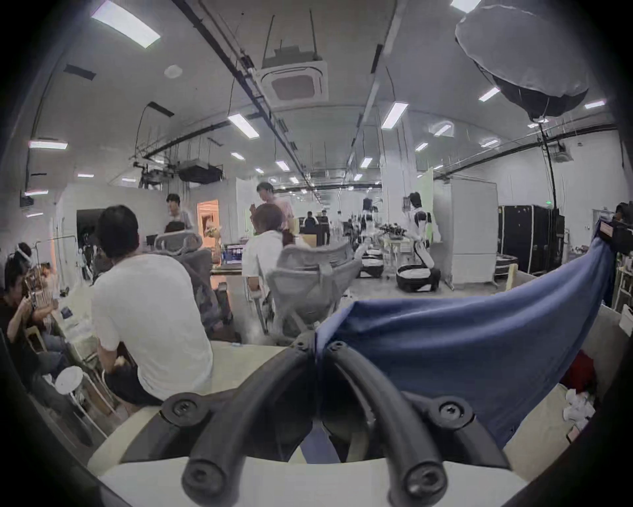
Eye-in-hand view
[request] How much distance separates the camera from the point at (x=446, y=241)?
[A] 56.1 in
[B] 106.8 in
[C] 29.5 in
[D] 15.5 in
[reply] B
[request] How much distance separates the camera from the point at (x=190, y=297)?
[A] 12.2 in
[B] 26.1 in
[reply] B
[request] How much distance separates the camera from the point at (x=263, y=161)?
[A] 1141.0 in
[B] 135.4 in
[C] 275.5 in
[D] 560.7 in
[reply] C
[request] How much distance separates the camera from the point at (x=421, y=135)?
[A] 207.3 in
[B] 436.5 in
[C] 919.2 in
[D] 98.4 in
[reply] A
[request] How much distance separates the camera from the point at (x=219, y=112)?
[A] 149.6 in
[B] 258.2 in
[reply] A
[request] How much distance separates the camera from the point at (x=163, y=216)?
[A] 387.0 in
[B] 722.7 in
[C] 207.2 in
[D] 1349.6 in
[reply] C
